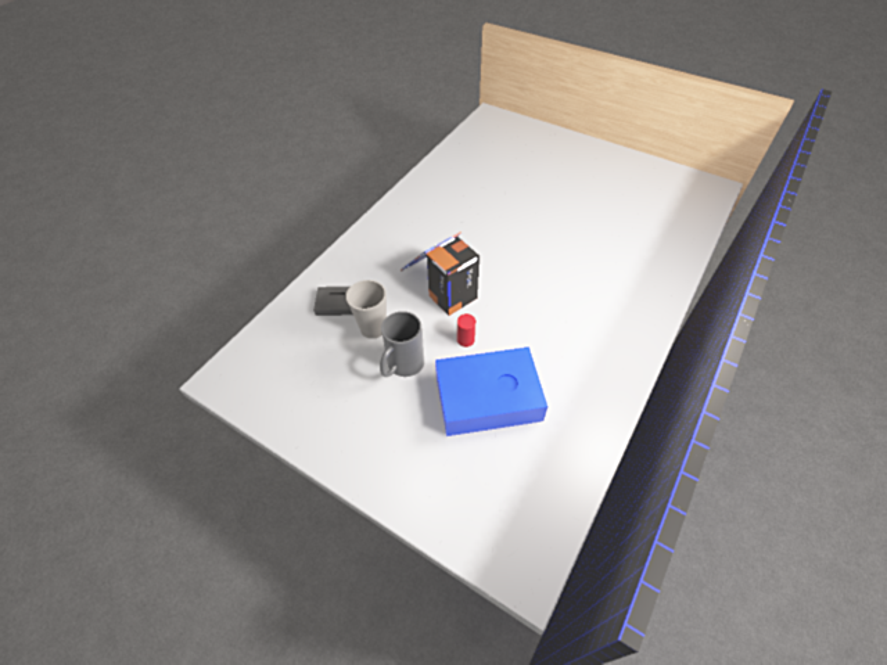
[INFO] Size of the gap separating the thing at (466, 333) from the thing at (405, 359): 7.2 centimeters
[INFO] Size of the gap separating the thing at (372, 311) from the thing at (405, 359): 3.3 centimeters
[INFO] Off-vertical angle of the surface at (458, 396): 90 deg
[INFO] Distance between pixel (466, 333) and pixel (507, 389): 14.2 centimeters
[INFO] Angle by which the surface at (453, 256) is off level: 0 deg
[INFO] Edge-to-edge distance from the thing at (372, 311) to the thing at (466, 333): 13.6 centimeters
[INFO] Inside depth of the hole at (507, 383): 0.6 centimeters
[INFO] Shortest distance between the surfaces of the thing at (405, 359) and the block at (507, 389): 3.0 centimeters
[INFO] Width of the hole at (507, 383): 3.7 centimeters
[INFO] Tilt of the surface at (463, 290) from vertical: 0 deg
